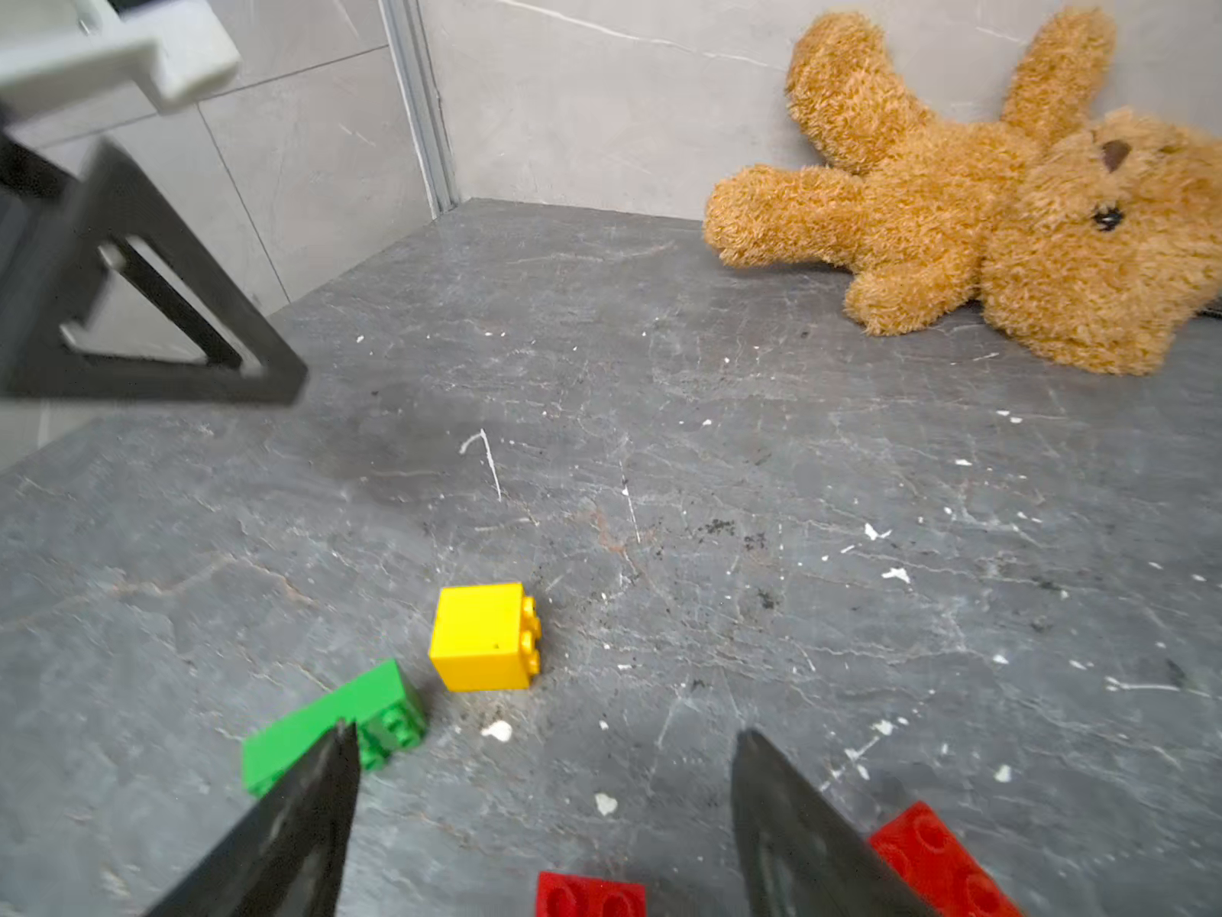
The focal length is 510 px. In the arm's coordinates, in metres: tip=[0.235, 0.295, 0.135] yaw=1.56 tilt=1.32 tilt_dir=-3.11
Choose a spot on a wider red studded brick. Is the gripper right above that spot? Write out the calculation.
Wider red studded brick: pixel (916, 845)
Where the gripper would land: (594, 881)
Offset right in the picture ≈ 0.097 m
Offset up in the picture ≈ 0.008 m
Picture right, in the arm's axes = (cos(yaw), sin(yaw)) = (cos(1.56), sin(1.56)) = (0.011, 1.000)
Picture up, in the arm's axes = (-sin(yaw), cos(yaw)) = (-1.000, 0.011)
Move = offset right · picture right + offset up · picture up = 0.097 · (0.011, 1.000) + 0.008 · (-1.000, 0.011) = (-0.007, 0.097) m
Goal = tip + move = (0.235, 0.295) + (-0.007, 0.097) = (0.228, 0.392) m
Length of the move = √((-0.007)² + 0.097²) = 0.097 m
Lined up (within 0.02 m)? 0.097 ≥ 0.02, so no
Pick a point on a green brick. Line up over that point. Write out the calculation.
Green brick: pixel (376, 701)
Where the gripper would land: (594, 881)
Offset right in the picture ≈ -0.081 m
Offset up in the picture ≈ 0.052 m
Picture right, in the arm's axes = (cos(yaw), sin(yaw)) = (cos(1.56), sin(1.56)) = (0.011, 1.000)
Picture up, in the arm's axes = (-sin(yaw), cos(yaw)) = (-1.000, 0.011)
Move = offset right · picture right + offset up · picture up = -0.081 · (0.011, 1.000) + 0.052 · (-1.000, 0.011) = (-0.053, -0.080) m
Goal = tip + move = (0.235, 0.295) + (-0.053, -0.080) = (0.182, 0.215) m
Length of the move = √((-0.053)² + (-0.080)²) = 0.096 m
Lined up already (within 0.02 m)? 0.096 ≥ 0.02, so no
